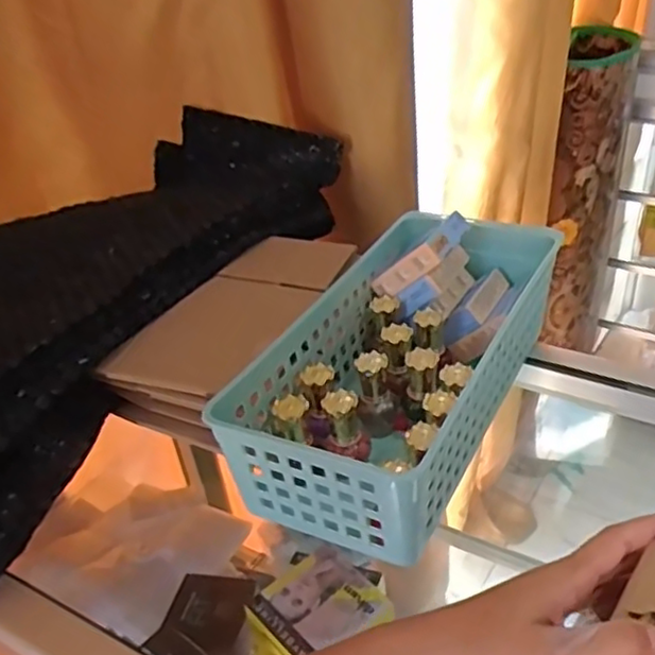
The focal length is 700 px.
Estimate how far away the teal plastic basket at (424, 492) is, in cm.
49.5
